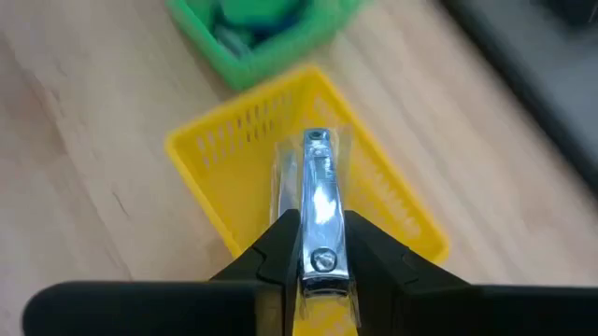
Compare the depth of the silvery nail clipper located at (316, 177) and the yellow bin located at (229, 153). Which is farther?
The yellow bin is farther.
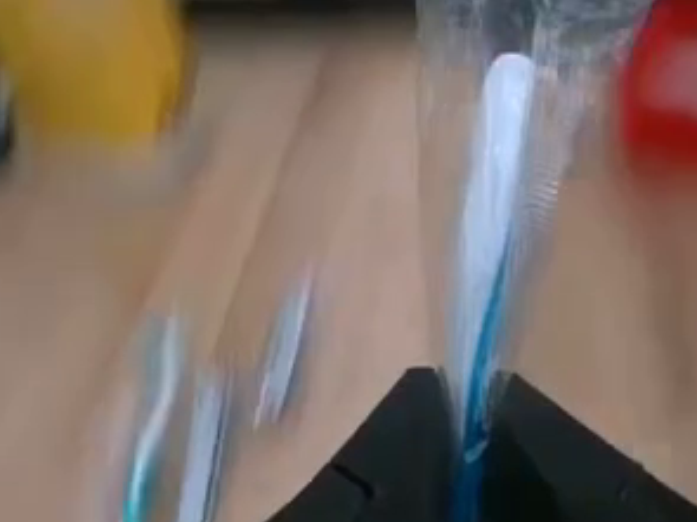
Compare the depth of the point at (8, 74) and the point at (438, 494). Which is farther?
The point at (8, 74) is farther.
